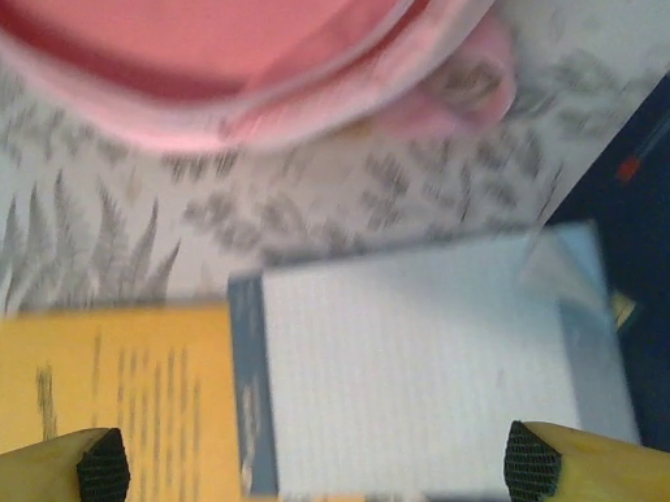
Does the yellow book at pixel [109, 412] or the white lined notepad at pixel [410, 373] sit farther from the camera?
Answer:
It's the yellow book.
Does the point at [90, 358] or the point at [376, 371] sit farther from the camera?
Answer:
It's the point at [90, 358].
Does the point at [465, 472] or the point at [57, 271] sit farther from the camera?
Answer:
It's the point at [57, 271].
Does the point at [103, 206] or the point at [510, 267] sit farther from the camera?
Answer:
It's the point at [103, 206].
